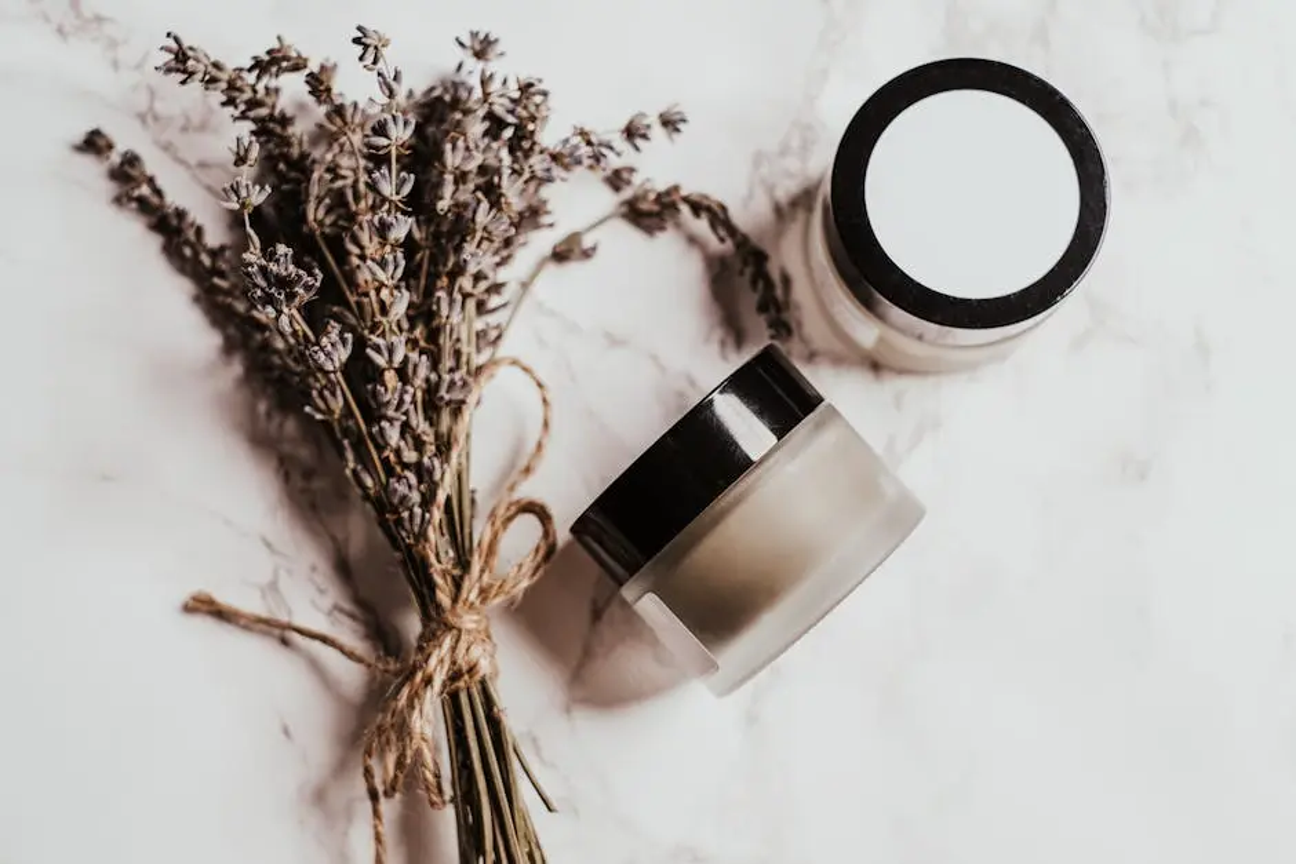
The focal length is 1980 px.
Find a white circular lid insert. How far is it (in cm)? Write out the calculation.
Position in the image: (972, 194)
Edges: (878, 139), (1066, 247)
Apparent size = √((1066 − 878)² + (247 − 139)²) = 217 px
True size ≈ 4.4 cm
Depth = focal length × true size ÷ apparent size = 1980 × 4.4 ÷ 217 = 40.1 cm
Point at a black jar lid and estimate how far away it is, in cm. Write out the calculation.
Position in the image: (907, 290)
Edges: (885, 320), (1043, 80)
Apparent size = √((1043 − 885)² + (320 − 80)²) = 287 px
True size ≈ 5.8 cm
Depth = focal length × true size ÷ apparent size = 1980 × 5.8 ÷ 287 = 40.0 cm
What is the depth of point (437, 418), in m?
0.388
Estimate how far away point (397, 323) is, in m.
0.384
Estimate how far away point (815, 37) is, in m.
0.438
